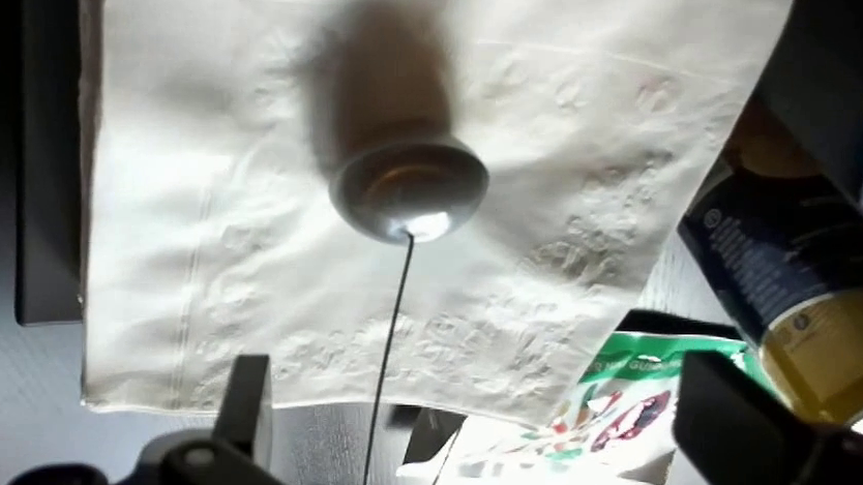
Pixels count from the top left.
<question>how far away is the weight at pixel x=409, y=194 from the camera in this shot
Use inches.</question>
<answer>~7.5 inches.</answer>
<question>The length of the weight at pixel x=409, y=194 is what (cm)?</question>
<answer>~4.0 centimeters.</answer>
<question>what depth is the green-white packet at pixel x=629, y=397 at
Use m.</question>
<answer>~0.448 meters.</answer>
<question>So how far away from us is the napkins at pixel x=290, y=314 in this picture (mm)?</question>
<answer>~235 millimeters.</answer>
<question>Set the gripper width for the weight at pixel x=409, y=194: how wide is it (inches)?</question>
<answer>~1.0 inches.</answer>
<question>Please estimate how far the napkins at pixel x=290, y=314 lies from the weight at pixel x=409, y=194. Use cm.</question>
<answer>~6.4 centimeters.</answer>
